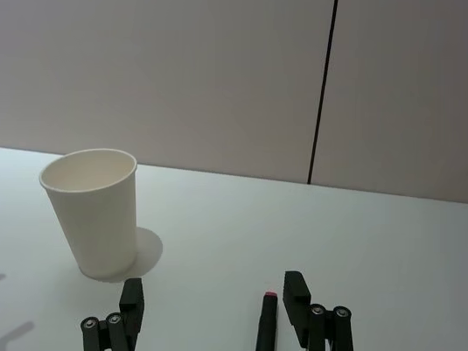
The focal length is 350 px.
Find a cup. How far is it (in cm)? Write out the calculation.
Position in the image: (94, 174)
Edges: (79, 151), (131, 265)
Apparent span = sqrt((131 - 79)**2 + (265 - 151)**2) = 125 px
Physical span ~ 13.2 cm
Distance = focal length * physical span / apparent span = 350 * 13.2 / 125 = 37.0 cm
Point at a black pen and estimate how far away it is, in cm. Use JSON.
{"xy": [268, 319], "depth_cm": 29.4}
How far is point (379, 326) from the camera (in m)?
0.304
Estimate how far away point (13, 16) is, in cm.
50.0
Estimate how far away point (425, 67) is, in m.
0.386
